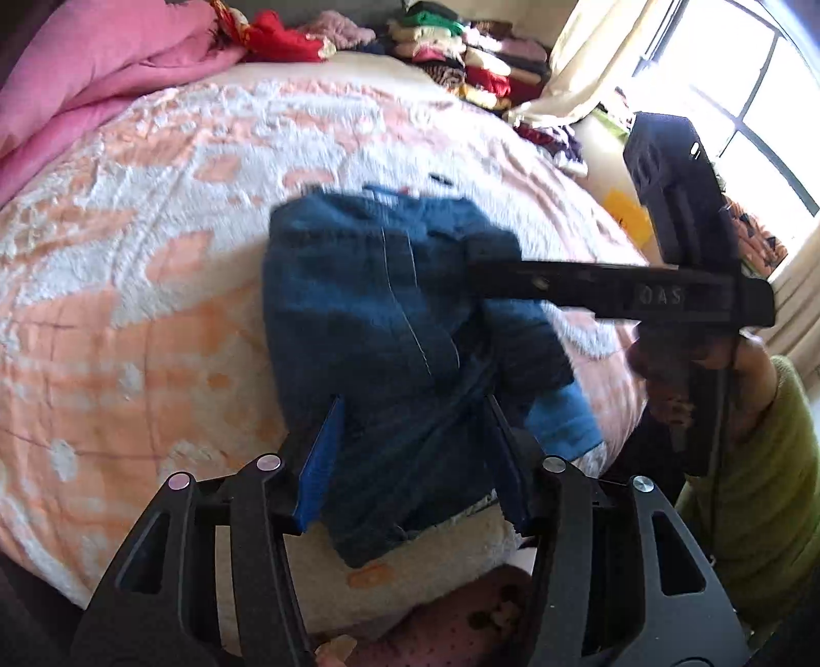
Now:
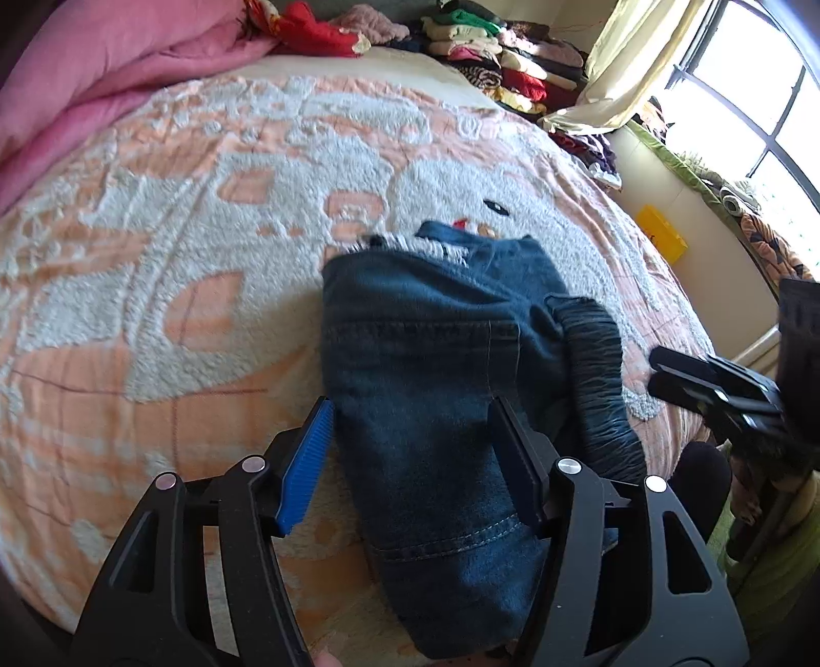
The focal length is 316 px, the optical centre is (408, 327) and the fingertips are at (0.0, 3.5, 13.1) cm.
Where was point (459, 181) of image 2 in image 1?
[407, 161]
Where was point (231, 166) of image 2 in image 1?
[205, 155]
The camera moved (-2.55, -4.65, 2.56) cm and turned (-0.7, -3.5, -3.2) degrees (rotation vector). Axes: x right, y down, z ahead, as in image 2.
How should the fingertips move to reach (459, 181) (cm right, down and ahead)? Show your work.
Match in image 1: (407, 161)
Lens distortion: too large to triangulate
Depth ≈ 31.1 cm
Right of the camera ≈ 5.5 cm
Down from the camera ≈ -15.6 cm
Offset = (right, down, depth) - fingertips = (5.5, -15.6, 31.1) - (0.0, 3.5, 13.1) = (5.5, -19.1, 18.0) cm
Between the fingers? no
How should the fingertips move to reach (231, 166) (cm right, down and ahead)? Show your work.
Match in image 1: (205, 155)
Lens distortion: too large to triangulate
Depth ≈ 21.7 cm
Right of the camera ≈ -15.4 cm
Down from the camera ≈ -14.0 cm
Offset = (right, down, depth) - fingertips = (-15.4, -14.0, 21.7) - (0.0, 3.5, 13.1) = (-15.4, -17.5, 8.6) cm
Between the fingers? no
